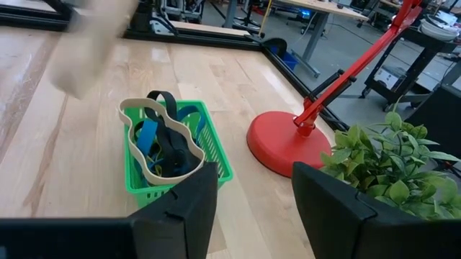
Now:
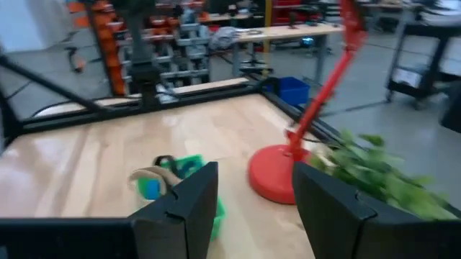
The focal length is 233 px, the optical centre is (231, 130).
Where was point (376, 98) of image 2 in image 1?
[354, 91]
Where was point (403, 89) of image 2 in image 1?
[379, 89]
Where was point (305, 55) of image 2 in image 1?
[299, 29]
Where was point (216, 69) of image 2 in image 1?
[206, 18]
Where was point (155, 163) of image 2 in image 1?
[148, 96]
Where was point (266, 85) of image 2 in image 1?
[270, 46]
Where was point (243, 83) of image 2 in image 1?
[247, 36]
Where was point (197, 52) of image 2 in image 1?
out of view
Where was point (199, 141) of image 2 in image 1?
[195, 87]
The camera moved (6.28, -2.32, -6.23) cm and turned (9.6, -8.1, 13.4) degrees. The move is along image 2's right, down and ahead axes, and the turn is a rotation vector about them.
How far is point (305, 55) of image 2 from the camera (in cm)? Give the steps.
Same point in image 1: (299, 29)
Lens distortion: small
Corrected for the turn = (299, 29) rotated by (-9.6, 8.1, -13.4) degrees = (310, 53)
Shift in x = 310 - 305 = 5 px, too small to triangulate
Estimated depth: about 436.1 cm
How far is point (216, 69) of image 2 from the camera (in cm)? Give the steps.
Same point in image 1: (206, 18)
Lens distortion: small
Corrected for the turn = (206, 18) rotated by (-9.6, 8.1, -13.4) degrees = (220, 68)
Shift in x = 220 - 216 = 4 px, too small to triangulate
Estimated depth: about 363.3 cm
